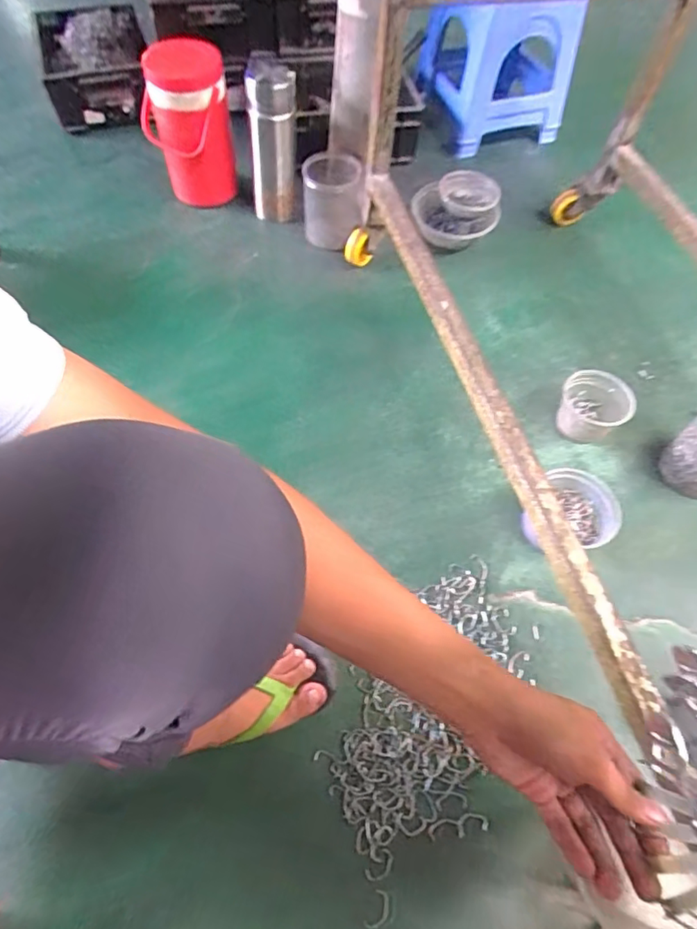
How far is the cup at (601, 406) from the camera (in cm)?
85.7
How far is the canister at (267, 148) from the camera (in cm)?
99.2
